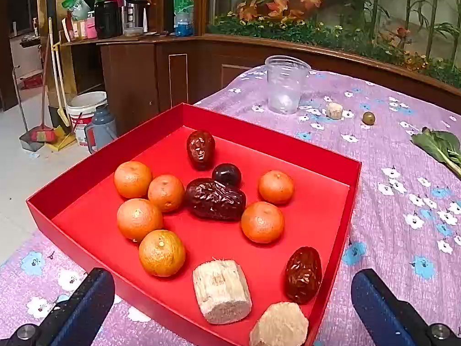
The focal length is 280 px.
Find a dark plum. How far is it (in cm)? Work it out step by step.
Pixel: (227, 174)
Endpoints: (214, 168), (241, 180)
Apparent size = sqrt((241 - 214)^2 + (180 - 168)^2) = 30 px
Actual size: about 2.8 cm
Depth = focal length * actual size / apparent size = 280 * 2.8 / 30 = 26.1 cm
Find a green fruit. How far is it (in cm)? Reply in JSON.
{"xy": [368, 118], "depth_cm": 45.3}
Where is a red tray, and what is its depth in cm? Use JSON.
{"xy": [344, 172], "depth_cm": 30.0}
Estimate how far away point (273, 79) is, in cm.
43.8
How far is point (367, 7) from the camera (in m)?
1.065
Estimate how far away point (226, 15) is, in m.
1.340
